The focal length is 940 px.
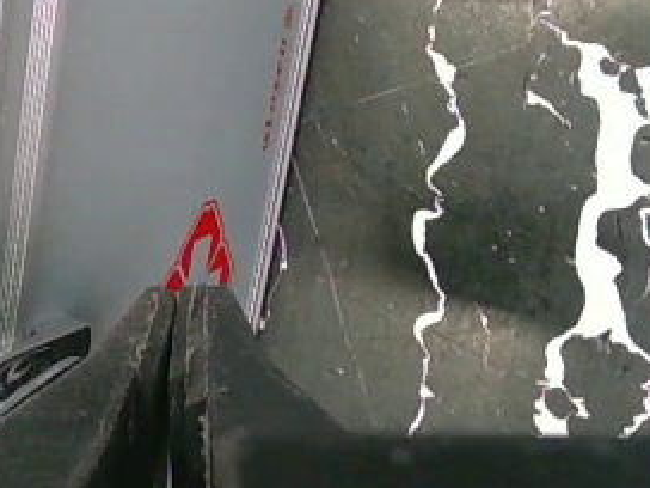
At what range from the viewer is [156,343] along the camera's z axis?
0.111 meters

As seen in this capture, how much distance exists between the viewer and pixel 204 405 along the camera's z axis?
93 millimetres

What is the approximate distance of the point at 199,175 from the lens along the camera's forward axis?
6.64 inches

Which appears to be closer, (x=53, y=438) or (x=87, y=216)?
(x=53, y=438)

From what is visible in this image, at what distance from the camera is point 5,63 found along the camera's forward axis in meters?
0.102

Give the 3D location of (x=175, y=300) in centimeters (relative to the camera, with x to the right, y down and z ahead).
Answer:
(-2.2, 0.8, 13.4)

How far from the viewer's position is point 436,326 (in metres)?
0.221

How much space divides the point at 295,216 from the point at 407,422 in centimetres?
5.5

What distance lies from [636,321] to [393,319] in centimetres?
5.2

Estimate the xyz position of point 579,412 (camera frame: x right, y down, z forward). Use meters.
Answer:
(0.055, 0.037, 0.215)

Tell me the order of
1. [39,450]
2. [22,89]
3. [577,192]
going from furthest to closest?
[577,192], [22,89], [39,450]

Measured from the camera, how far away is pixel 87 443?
0.266 feet

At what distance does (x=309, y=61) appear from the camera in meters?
0.214

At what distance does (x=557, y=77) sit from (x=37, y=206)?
124mm

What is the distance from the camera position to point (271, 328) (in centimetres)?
23.2

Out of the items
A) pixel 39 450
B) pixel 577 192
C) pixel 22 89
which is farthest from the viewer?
pixel 577 192

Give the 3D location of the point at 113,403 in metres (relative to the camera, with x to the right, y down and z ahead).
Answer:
(-0.021, 0.016, 0.091)

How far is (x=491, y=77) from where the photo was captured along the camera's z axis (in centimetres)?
20.5

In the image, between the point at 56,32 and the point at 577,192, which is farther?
the point at 577,192

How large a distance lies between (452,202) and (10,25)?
0.130 m

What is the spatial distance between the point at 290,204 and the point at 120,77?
98 mm

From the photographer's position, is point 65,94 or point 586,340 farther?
point 586,340

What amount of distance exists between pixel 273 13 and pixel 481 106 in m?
0.052
